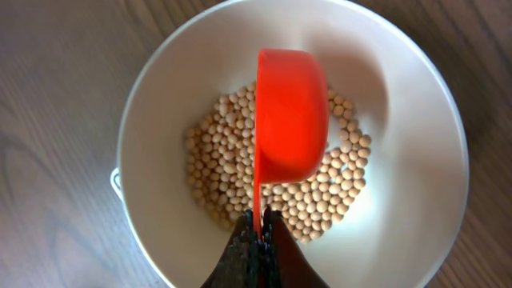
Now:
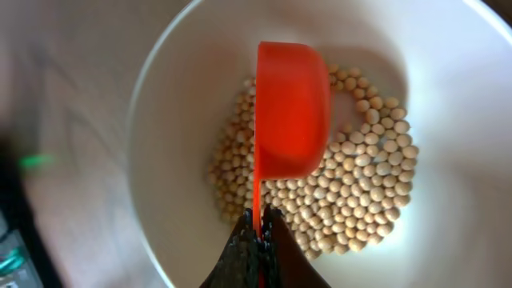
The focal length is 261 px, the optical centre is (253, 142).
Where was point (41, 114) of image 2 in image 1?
out of view
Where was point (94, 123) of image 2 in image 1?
[32, 147]
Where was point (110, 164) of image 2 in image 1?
[52, 187]
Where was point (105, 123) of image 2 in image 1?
[45, 146]
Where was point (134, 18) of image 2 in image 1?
[75, 45]
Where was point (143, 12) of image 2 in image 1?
[85, 39]
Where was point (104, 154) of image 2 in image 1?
[44, 177]
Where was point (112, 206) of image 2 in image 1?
[54, 230]
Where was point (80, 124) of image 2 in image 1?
[15, 148]
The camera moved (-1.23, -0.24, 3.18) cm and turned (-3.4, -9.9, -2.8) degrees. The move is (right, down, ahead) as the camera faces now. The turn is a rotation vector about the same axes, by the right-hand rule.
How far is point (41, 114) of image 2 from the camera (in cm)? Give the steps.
Match in image 1: out of view, so can't triangulate
Depth by eye: about 33.7 cm
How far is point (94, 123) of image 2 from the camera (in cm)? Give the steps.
Match in image 1: (32, 147)
Lens distortion: small
Without the rotation = (32, 147) rotated by (3.4, 9.9, 2.8) degrees = (100, 123)
Shift in x = 100 - 94 = 6 px, too small to triangulate
Depth by eye: about 29.7 cm
